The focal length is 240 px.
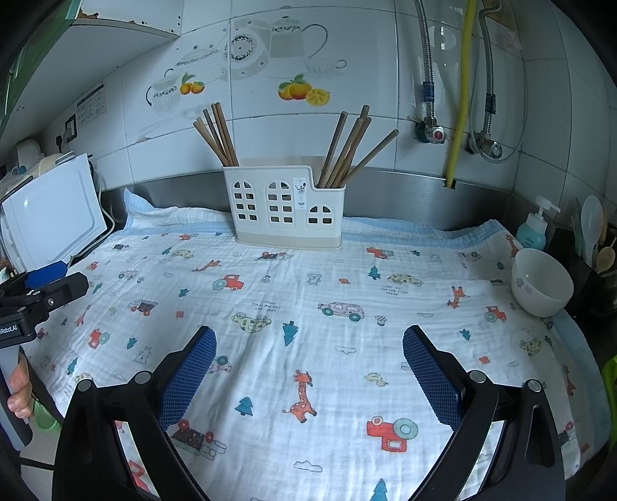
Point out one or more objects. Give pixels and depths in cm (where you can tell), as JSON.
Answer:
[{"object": "white bowl", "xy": [542, 281]}, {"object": "white cutting board", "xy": [52, 216]}, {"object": "white utensil holder", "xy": [286, 206], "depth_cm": 36.2}, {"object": "cartoon-print cloth", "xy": [309, 308], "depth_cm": 28.7}, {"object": "soap bottle", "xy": [534, 229]}]

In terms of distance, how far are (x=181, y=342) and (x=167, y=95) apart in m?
0.524

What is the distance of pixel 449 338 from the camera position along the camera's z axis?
0.234 m

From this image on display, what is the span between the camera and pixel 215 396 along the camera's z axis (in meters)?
0.187

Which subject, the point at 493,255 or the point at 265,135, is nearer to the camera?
the point at 493,255

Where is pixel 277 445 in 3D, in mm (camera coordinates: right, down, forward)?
(-25, 152, 153)

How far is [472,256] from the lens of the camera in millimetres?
368

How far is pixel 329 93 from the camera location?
0.367m

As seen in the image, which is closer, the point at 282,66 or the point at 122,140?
the point at 282,66

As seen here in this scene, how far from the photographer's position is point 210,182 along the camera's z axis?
47.2 cm

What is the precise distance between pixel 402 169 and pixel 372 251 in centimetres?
19.8

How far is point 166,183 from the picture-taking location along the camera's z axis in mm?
483

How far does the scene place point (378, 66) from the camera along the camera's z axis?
32.0 centimetres

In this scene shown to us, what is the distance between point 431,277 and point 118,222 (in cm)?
82.2

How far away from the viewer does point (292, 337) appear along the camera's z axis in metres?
0.250

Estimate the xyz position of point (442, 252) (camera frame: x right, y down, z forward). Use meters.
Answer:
(0.246, -0.018, 0.384)

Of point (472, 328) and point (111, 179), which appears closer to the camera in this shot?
point (472, 328)

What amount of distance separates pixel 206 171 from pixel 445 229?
21.70 inches
